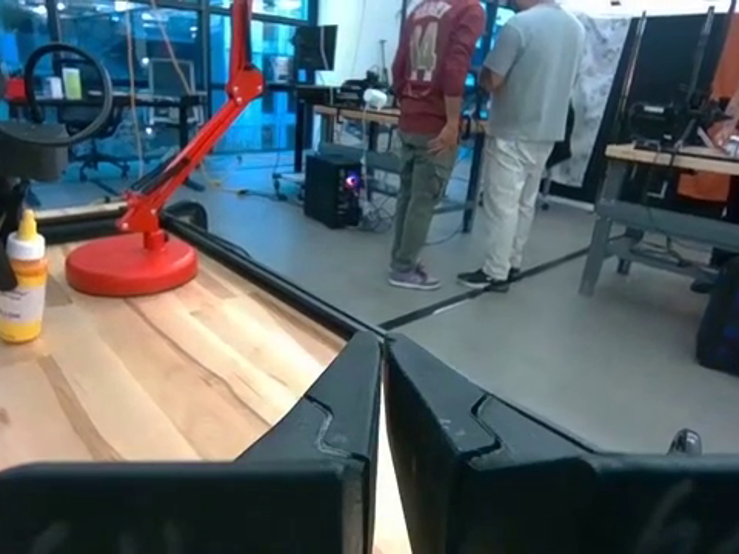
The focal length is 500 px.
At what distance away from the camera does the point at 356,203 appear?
339.9cm

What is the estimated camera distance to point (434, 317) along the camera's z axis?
2.214 meters

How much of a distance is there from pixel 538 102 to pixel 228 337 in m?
1.982

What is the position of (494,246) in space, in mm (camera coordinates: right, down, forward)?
(599, -144, 2447)

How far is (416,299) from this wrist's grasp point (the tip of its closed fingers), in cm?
227.1

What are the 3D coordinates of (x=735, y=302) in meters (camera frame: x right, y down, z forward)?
(1.397, 0.098, 1.978)

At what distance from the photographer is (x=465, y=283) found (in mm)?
2616

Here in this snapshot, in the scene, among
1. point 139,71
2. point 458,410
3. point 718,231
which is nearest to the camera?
point 458,410

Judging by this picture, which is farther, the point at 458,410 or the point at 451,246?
the point at 451,246

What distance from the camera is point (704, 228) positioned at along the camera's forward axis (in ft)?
6.972

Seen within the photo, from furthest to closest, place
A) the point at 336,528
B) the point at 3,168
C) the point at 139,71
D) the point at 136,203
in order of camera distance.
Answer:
the point at 139,71 → the point at 136,203 → the point at 3,168 → the point at 336,528

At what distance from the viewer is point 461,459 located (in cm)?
6.0

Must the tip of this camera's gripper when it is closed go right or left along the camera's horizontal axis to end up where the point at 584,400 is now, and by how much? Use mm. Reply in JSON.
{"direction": "right", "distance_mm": 727}

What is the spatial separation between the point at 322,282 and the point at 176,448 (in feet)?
6.900

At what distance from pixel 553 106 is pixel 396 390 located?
7.542 feet

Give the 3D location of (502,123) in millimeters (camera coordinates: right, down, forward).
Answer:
(567, -655, 2176)

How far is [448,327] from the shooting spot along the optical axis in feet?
7.001

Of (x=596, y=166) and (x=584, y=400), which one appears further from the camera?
(x=596, y=166)

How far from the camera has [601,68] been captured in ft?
11.815

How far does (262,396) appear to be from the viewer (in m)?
0.398

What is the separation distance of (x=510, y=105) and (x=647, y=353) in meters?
1.170

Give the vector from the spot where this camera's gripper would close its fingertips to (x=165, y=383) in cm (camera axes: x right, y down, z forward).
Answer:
(-17.0, 6.8, 28.7)

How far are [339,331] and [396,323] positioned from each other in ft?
5.373

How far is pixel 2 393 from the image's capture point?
36.4 centimetres

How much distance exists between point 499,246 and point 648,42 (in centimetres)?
161.8

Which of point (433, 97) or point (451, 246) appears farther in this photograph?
point (451, 246)

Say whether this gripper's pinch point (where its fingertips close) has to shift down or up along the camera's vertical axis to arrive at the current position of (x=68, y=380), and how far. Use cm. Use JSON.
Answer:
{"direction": "down", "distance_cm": 6.5}
